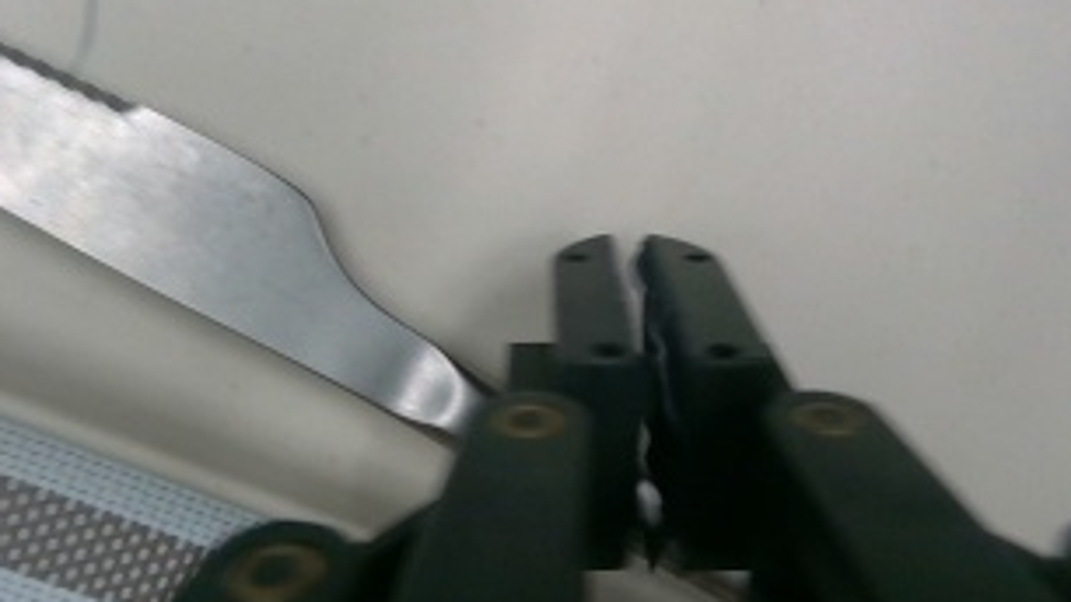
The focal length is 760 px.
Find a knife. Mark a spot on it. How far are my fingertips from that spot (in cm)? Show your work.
Where the fingertips would meet: at (611, 299), depth ≈ 10.8 cm
Knife: at (148, 208), depth ≈ 10.2 cm
Ahead = object depth - fingertip depth = 10.2 - 10.8 = -0.6 cm
Right of the fingertips ≈ -6.3 cm
Down from the fingertips ≈ -1.2 cm
Distance = √(ahead² + right² + down²) = √((-0.6)² + (-6.3)² + (-1.2)²) = 6.4 cm
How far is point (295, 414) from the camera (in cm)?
10.5
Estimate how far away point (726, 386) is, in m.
0.08
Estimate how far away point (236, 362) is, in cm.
10.4
